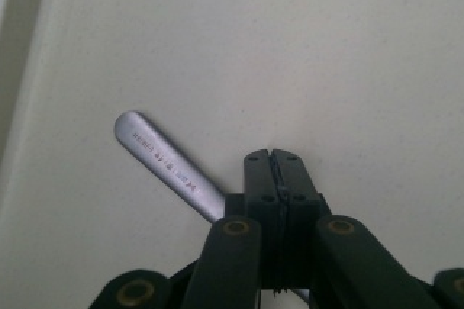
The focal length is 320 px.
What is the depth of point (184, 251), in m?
0.117
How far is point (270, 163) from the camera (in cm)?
9.5
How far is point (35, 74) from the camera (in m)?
0.120
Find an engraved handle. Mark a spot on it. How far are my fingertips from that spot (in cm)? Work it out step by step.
Where the fingertips would meet: at (268, 174), depth ≈ 11.2 cm
Engraved handle: at (154, 153), depth ≈ 11.6 cm
Ahead = object depth − fingertip depth = 11.6 − 11.2 = 0.4 cm
Right of the fingertips ≈ -4.1 cm
Down from the fingertips ≈ -0.8 cm
Distance = √(ahead² + right² + down²) = √(0.4² + (-4.1)² + (-0.8)²) = 4.2 cm
